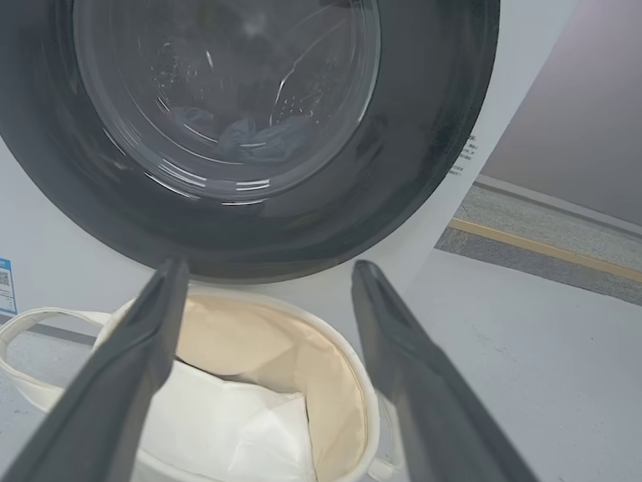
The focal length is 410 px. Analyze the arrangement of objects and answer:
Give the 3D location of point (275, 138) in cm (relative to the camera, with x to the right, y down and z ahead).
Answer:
(-5.5, -12.3, 48.5)

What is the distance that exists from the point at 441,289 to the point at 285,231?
75.6cm

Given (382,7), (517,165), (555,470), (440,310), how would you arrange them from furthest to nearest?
(517,165)
(440,310)
(555,470)
(382,7)

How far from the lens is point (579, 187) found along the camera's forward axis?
1.53m

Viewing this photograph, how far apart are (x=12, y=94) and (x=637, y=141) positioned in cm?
172.9

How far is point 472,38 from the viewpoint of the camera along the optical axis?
1.161 feet

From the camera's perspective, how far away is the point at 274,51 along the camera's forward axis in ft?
1.41

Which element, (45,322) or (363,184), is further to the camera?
(45,322)

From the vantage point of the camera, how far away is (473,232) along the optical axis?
1298 millimetres

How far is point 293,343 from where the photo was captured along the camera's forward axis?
57.2cm

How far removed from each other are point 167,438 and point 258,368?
0.506 feet

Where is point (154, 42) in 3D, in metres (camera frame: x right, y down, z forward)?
(-0.179, -0.215, 0.418)

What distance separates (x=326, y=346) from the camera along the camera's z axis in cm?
54.4

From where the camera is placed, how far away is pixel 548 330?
3.692 feet

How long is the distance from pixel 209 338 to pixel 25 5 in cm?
42.6

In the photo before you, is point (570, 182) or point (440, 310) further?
point (570, 182)

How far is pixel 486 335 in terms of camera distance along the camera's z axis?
102.0 centimetres

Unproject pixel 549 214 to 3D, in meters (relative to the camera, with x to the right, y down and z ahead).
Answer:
(0.790, -0.092, 1.483)

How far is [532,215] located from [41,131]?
1.42 metres

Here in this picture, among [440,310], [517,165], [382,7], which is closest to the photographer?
[382,7]

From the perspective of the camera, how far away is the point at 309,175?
467 millimetres

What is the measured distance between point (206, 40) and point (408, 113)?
0.744 feet

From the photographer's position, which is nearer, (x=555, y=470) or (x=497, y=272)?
(x=555, y=470)
